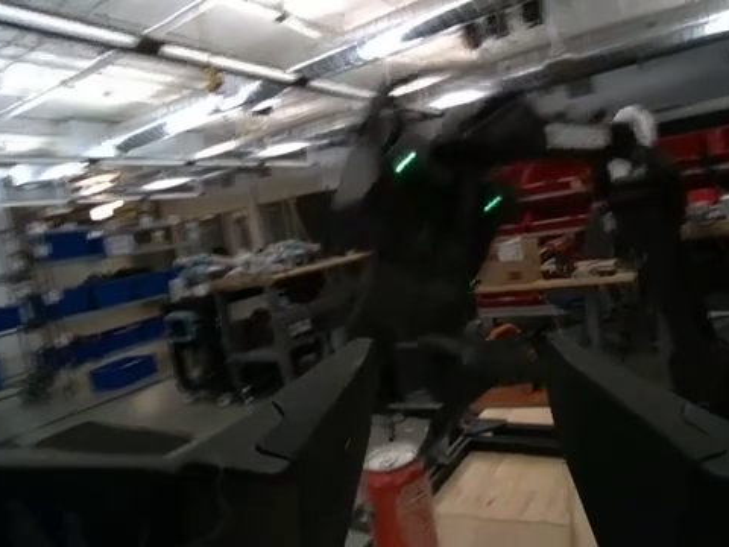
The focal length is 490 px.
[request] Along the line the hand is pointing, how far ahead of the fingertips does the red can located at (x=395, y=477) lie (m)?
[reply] 0.262 m.
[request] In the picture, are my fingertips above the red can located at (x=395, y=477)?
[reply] Yes.
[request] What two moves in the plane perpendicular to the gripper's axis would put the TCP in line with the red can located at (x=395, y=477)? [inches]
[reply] 1.3 in left, then 10.6 in down.
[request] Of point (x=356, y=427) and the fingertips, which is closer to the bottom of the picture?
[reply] Point (x=356, y=427).
